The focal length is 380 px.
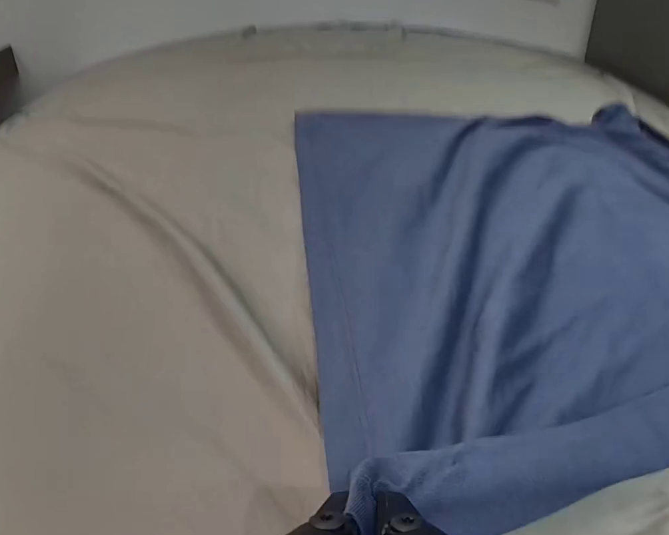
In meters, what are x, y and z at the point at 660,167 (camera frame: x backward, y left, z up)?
(-0.379, -0.428, 0.158)

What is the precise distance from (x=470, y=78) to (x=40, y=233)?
0.717 m

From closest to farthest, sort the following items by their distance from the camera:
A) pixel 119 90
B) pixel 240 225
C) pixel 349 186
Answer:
pixel 240 225
pixel 349 186
pixel 119 90

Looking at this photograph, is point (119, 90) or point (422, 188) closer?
point (422, 188)

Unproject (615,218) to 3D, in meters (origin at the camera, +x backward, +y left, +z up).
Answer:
(-0.291, -0.258, 0.056)

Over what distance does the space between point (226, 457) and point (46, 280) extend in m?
0.234

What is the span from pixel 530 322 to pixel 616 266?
0.113 meters

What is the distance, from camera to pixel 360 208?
307 millimetres

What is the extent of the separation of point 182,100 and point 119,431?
0.558 metres

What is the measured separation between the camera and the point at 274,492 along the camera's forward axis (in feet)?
0.519

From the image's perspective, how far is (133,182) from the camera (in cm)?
36.8

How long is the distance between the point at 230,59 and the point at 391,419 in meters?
0.868

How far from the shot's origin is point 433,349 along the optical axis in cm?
20.7

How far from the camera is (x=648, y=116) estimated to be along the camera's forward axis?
2.156ft

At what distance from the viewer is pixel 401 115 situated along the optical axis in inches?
18.02

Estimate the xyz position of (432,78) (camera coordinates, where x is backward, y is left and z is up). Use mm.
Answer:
(-629, -167, 349)

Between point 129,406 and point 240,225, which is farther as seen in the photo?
point 240,225

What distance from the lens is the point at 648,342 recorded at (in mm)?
201

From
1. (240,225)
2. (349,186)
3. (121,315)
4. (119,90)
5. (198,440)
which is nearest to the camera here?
(198,440)

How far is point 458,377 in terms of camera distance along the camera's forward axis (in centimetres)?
19.5

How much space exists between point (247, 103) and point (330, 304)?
0.413 metres

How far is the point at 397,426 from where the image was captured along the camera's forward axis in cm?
17.5

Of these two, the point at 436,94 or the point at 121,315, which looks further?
the point at 436,94
